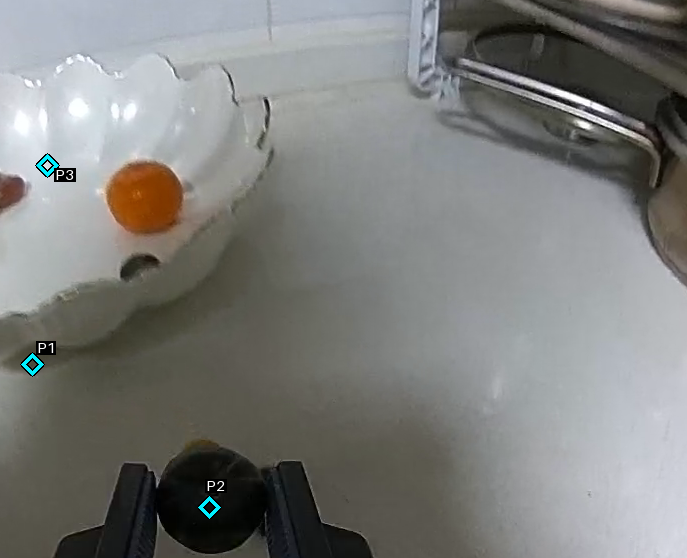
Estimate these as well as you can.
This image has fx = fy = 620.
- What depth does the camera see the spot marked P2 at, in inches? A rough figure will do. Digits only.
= 4
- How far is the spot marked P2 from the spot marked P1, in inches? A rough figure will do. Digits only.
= 8
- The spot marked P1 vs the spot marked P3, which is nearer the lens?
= spot marked P1
